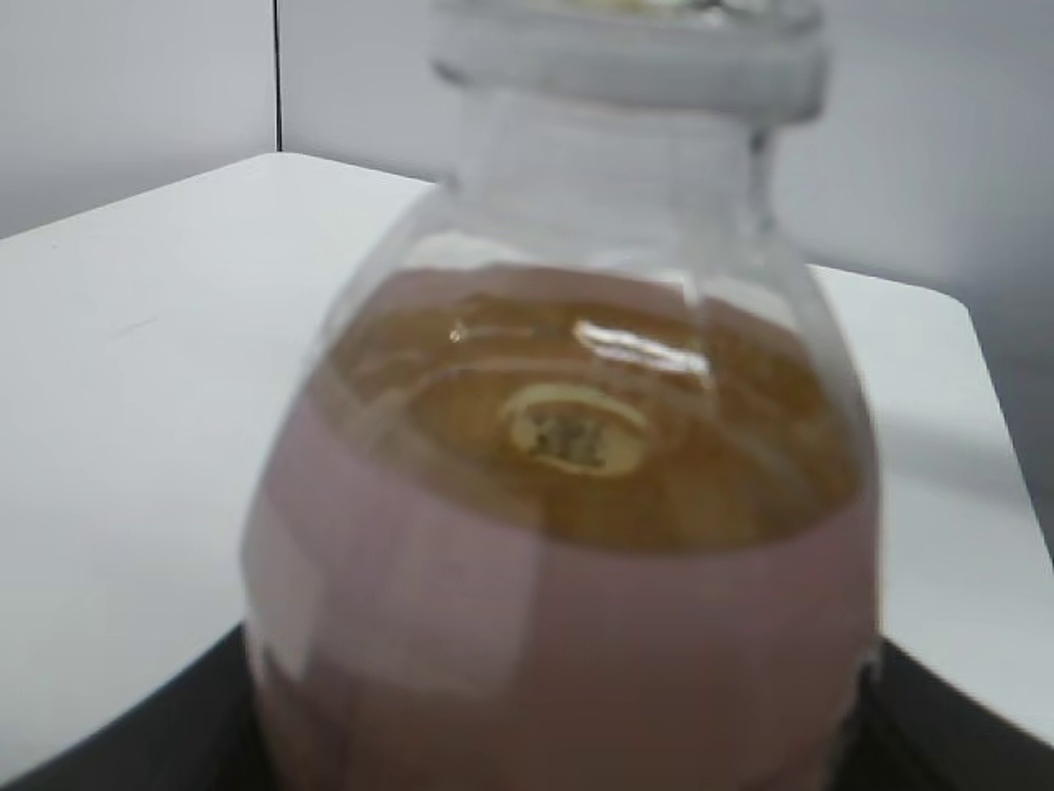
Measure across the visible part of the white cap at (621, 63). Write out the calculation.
Actual size ≈ 24.7 cm
Opposite edges: (437, 63), (825, 63)
Apparent size = 825 − 437 = 388 px
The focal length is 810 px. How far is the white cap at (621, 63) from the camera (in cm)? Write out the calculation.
Depth = focal length × actual size / apparent size = 810 × 24.7 / 388 = 51.6 cm
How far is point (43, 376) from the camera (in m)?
0.287
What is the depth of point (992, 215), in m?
0.455
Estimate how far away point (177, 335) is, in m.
0.326
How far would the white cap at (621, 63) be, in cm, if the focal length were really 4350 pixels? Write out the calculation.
Depth = focal length × actual size / apparent size = 4350 × 24.7 / 388 = 276.9 cm
